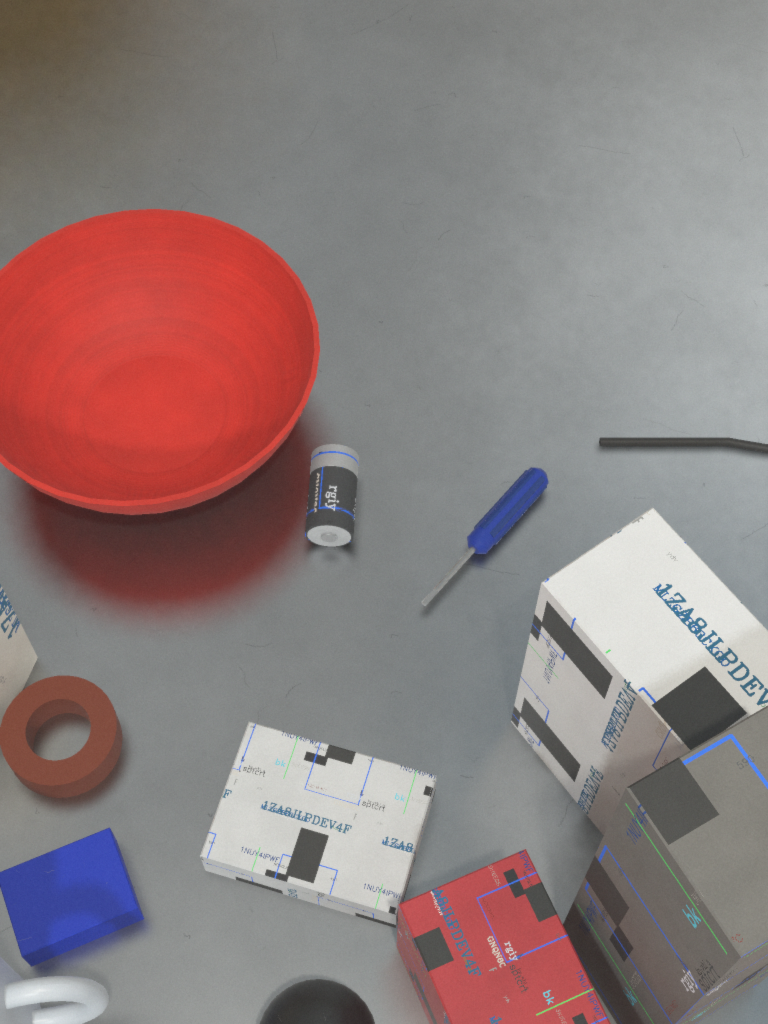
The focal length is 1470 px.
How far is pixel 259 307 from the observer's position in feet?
2.717

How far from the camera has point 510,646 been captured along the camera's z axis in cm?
76.4

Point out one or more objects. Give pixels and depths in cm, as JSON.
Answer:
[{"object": "bowl", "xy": [150, 360], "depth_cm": 84.6}, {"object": "battery", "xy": [332, 495], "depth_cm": 77.8}]

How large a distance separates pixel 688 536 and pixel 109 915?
36.0 centimetres

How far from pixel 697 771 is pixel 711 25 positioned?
2.111ft

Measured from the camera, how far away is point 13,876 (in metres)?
0.682

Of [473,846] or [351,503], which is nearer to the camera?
[473,846]

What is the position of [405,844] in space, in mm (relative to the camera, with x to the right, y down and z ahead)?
(10, 156, 686)

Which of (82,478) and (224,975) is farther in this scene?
(82,478)

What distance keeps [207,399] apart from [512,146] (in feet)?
0.877

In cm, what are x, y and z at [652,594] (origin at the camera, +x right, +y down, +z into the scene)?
(11.0, 3.4, 60.1)

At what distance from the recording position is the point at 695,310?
0.870 meters

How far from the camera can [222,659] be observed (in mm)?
760

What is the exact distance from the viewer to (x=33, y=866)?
2.245ft

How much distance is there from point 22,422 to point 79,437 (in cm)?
3.3

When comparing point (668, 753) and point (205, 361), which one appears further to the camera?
point (205, 361)

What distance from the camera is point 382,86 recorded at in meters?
0.957

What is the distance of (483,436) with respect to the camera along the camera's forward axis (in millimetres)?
827
